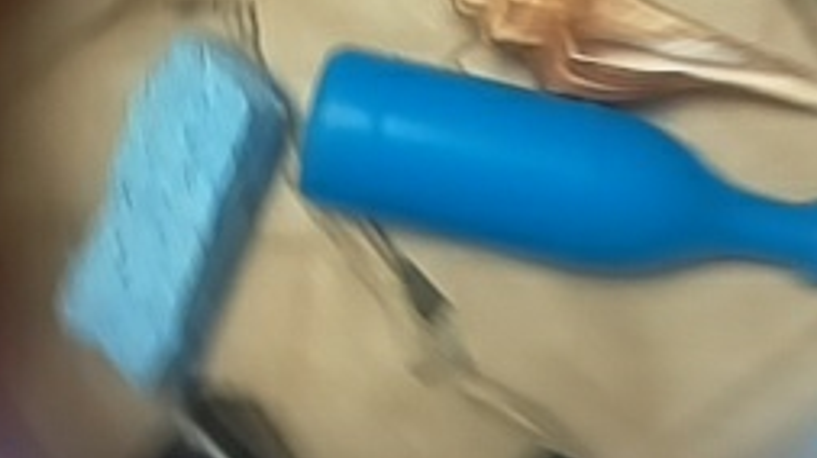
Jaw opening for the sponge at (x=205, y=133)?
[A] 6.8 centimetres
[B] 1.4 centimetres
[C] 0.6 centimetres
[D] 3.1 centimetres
D

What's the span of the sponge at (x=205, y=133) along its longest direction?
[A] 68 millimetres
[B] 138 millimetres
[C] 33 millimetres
A

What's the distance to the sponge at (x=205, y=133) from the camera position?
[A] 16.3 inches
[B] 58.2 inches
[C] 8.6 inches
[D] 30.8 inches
C

